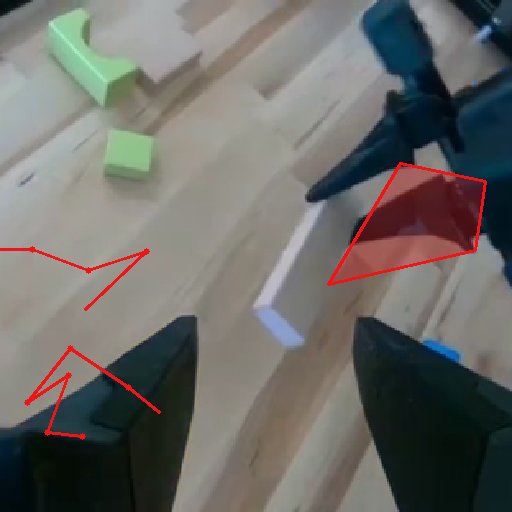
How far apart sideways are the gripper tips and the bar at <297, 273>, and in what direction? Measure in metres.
0.019 meters right to line up with the bar at <297, 273>.
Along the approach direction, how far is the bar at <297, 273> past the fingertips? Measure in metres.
0.125 meters or so.
